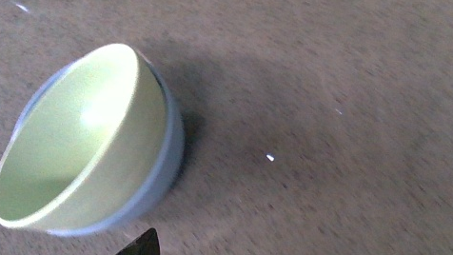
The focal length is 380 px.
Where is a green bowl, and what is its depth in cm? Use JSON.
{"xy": [76, 145], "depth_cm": 30.2}
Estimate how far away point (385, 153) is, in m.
0.261
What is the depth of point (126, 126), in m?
0.214
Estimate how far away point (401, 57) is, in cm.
28.1
